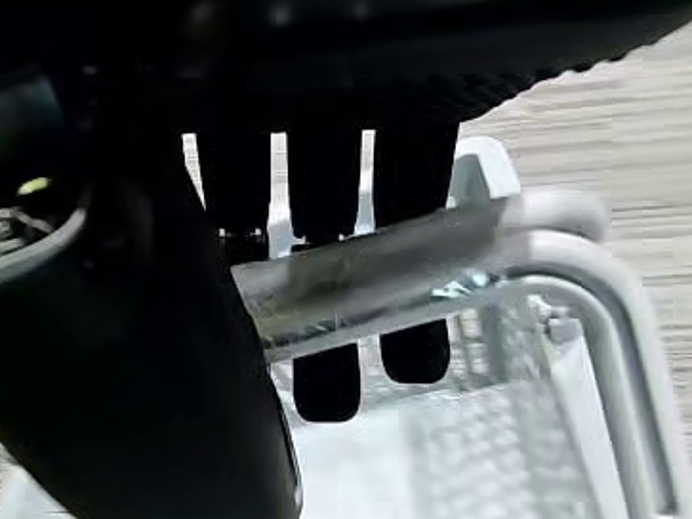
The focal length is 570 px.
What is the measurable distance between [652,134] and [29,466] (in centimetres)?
145.4

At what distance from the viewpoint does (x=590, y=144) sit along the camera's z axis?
132.8 cm

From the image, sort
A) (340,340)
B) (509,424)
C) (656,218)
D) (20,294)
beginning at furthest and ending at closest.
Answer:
(656,218) > (509,424) > (340,340) > (20,294)

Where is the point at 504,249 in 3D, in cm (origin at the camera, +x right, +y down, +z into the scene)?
(2.7, -0.2, 10.5)

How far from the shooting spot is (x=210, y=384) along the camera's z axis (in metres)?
0.065

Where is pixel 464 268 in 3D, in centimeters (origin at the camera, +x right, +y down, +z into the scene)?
(2.0, 0.2, 10.4)

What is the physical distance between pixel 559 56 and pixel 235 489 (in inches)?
2.56

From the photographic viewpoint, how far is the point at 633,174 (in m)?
1.216

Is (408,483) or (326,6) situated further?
(408,483)

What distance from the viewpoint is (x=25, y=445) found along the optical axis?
0.185 feet

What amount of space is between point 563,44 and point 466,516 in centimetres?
37.1

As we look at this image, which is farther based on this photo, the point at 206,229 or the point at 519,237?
the point at 519,237

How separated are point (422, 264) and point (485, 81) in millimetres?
37

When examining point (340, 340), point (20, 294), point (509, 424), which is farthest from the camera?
point (509, 424)

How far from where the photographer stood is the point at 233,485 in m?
0.071

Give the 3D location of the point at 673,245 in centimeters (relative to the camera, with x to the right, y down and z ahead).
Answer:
(53.9, -2.0, 104.0)

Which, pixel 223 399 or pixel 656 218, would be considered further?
pixel 656 218

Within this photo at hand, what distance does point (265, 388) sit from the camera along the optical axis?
0.074m

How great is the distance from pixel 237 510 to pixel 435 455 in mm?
372

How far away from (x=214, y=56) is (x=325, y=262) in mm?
50

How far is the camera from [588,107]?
145.2cm

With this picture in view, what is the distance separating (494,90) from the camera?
80 millimetres

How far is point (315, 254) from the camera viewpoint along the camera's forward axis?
4.15 inches
